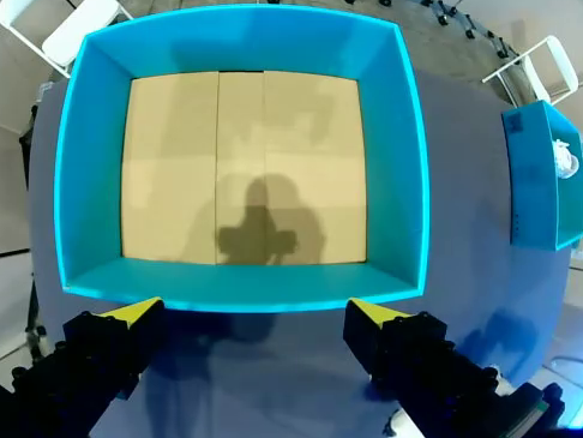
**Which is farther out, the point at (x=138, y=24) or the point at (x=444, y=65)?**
point at (x=444, y=65)

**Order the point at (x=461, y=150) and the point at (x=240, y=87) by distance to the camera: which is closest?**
point at (x=240, y=87)

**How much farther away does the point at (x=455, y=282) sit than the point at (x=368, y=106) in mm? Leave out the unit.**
76

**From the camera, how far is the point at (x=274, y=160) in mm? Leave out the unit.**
335

